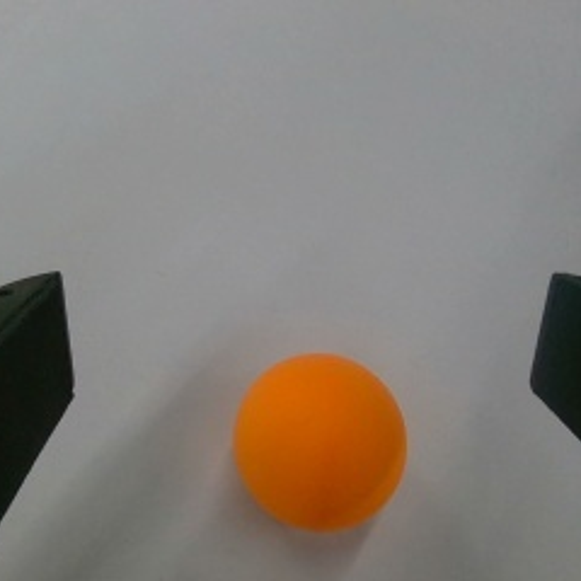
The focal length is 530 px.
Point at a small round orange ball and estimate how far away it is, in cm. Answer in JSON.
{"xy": [320, 441], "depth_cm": 10.9}
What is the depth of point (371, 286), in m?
0.17
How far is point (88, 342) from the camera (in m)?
0.15
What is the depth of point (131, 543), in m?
0.13
